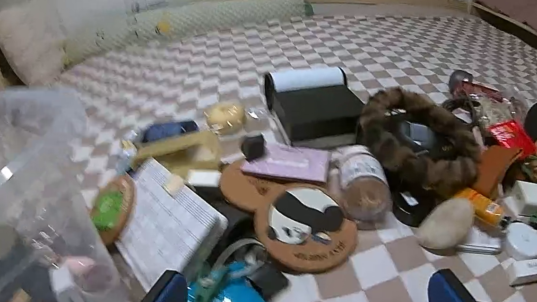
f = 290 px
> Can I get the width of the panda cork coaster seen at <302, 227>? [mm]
About 99 millimeters across.
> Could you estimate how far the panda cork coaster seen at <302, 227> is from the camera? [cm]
I'd estimate 27 centimeters.
